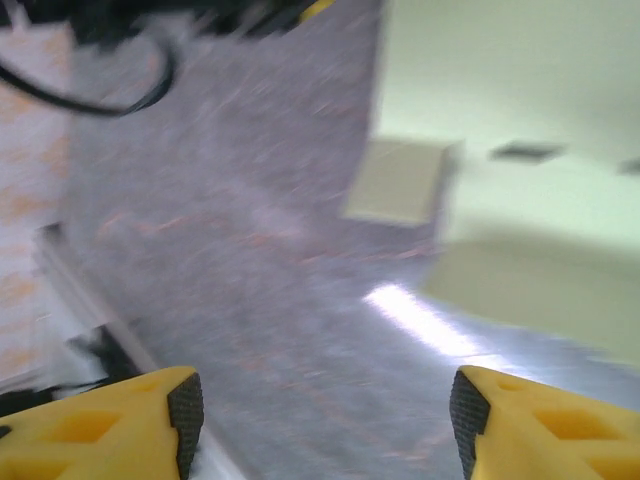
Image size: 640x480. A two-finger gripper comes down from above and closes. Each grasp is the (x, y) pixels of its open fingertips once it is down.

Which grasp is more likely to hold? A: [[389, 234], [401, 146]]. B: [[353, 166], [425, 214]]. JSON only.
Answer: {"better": "A", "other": "finger_hits_object"}

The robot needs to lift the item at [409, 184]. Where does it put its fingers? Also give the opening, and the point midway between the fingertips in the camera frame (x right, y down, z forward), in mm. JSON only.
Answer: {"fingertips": [[386, 231], [405, 149]], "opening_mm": 40, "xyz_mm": [34, -22, 188]}

